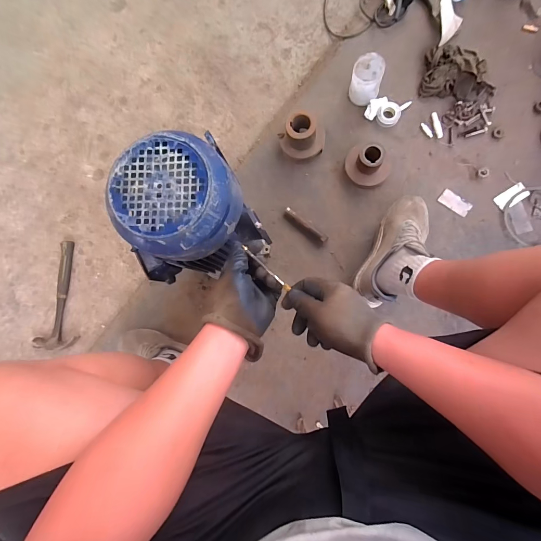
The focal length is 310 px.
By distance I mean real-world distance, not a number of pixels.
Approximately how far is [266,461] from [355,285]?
486mm

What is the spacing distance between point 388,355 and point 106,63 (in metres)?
1.232

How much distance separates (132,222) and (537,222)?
964mm

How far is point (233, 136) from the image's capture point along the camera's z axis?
0.943 meters

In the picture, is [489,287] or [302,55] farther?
[302,55]

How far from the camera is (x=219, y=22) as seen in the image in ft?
3.253

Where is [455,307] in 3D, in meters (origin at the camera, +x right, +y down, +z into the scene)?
(0.303, 0.061, 0.508)

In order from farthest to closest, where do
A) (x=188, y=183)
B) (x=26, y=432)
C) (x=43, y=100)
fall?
(x=43, y=100)
(x=188, y=183)
(x=26, y=432)

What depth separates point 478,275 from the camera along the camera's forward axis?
46.9 centimetres

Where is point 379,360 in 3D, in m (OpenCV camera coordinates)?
(0.123, 0.101, 0.349)

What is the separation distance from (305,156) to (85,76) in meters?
0.800

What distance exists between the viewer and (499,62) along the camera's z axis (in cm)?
85.5

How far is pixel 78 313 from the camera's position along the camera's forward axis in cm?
94.8

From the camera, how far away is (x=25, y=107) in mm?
1044

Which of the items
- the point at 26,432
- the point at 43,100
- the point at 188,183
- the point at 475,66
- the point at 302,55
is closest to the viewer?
the point at 26,432

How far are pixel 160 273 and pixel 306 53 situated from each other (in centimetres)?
79.8

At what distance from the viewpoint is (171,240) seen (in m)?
0.428

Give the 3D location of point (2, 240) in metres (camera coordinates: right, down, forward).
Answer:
(-0.866, -0.098, 1.003)

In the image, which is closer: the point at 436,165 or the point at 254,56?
the point at 436,165

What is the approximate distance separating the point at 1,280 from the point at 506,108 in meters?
1.565

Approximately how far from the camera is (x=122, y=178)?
440 millimetres

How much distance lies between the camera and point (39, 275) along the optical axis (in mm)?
986

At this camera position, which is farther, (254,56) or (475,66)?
(254,56)
